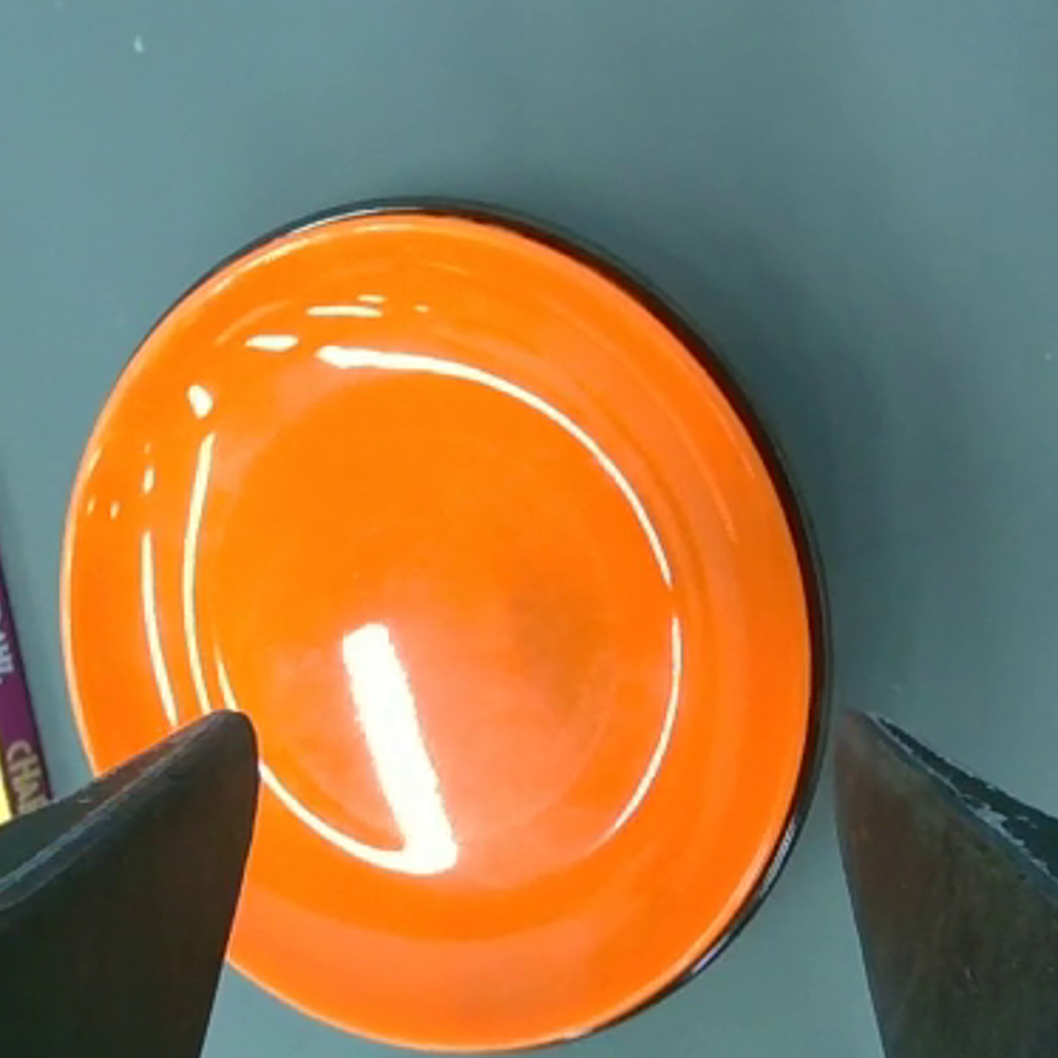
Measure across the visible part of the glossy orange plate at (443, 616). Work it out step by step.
Physical span ≈ 15.0 cm
Opposite edges: (206, 282), (685, 975)
Span in the image = √((685 − 206)² + (975 − 282)²) = 842 px
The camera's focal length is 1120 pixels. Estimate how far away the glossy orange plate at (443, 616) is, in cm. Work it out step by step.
Distance from the camera = focal length × physical span / span in the image = 1120 × 15.0 / 842 = 20.0 cm
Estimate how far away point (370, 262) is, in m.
0.19
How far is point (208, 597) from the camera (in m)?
0.23
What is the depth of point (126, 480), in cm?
22.0
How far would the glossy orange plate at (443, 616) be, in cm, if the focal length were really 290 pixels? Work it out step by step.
Distance from the camera = focal length × physical span / span in the image = 290 × 15.0 / 842 = 5.2 cm
